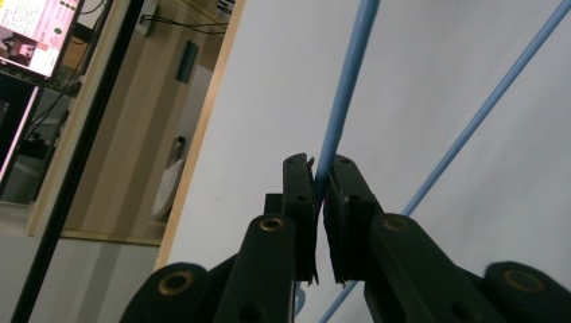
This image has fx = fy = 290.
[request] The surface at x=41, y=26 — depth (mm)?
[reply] 1186mm
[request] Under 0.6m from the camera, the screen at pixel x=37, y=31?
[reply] no
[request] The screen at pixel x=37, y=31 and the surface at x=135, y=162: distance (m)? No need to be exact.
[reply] 0.64m
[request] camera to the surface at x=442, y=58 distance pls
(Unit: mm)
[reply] 188mm
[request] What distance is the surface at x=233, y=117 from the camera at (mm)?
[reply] 381mm
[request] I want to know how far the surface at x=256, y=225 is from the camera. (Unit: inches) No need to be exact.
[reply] 3in
